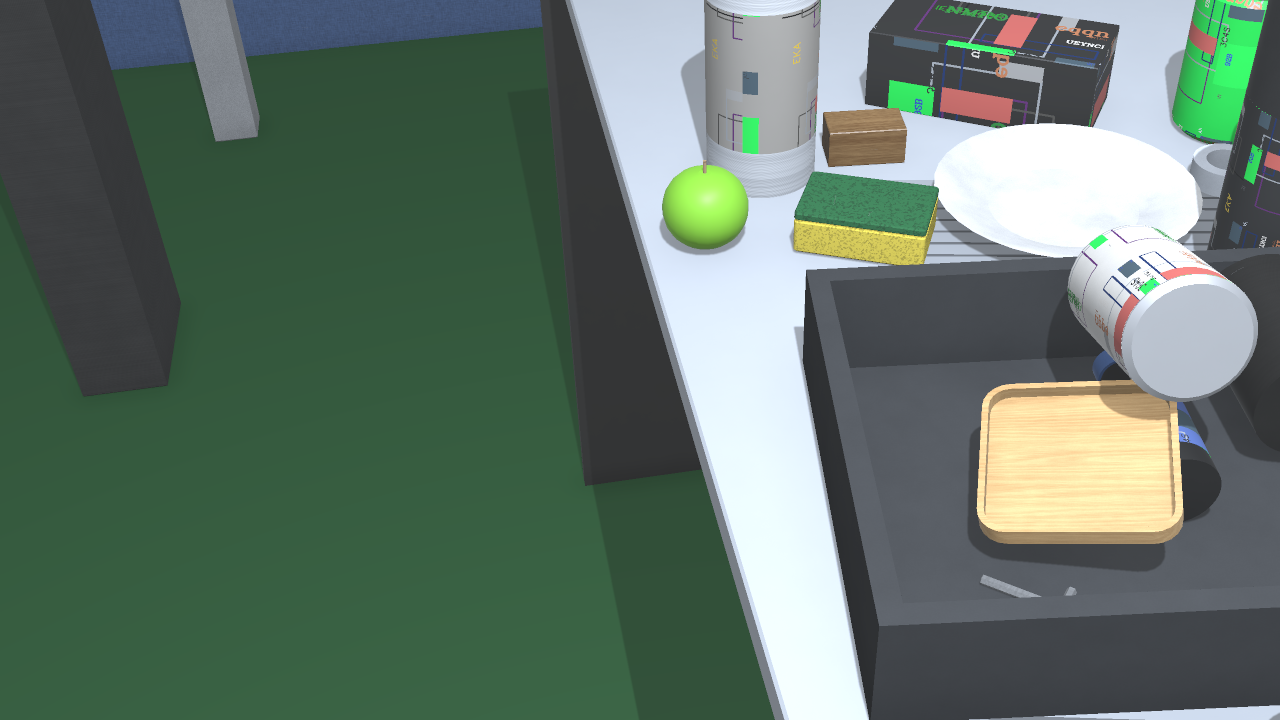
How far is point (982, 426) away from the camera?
2.720 ft

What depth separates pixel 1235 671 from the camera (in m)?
0.704

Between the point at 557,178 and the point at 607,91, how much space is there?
620mm

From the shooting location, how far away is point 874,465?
0.870 meters

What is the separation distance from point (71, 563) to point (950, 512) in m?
1.700

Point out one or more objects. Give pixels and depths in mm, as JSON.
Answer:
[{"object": "sponge", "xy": [865, 219], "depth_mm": 1030}, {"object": "tray", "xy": [1079, 464], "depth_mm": 802}]

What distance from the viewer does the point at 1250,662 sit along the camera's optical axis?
27.57 inches

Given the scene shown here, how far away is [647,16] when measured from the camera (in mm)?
1401

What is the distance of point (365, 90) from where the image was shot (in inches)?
131.58

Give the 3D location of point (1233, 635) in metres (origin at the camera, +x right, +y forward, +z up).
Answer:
(0.288, 0.687, -0.134)

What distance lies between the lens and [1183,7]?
4.480ft

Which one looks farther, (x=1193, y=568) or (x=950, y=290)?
(x=950, y=290)

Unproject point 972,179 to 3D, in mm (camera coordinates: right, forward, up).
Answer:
(261, 1113, 142)

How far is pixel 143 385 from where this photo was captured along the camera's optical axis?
8.126 feet

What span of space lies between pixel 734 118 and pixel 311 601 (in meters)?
1.252

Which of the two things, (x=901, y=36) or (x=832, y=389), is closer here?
(x=832, y=389)

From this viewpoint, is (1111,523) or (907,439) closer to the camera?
(1111,523)

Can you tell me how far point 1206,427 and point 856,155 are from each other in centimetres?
38.4
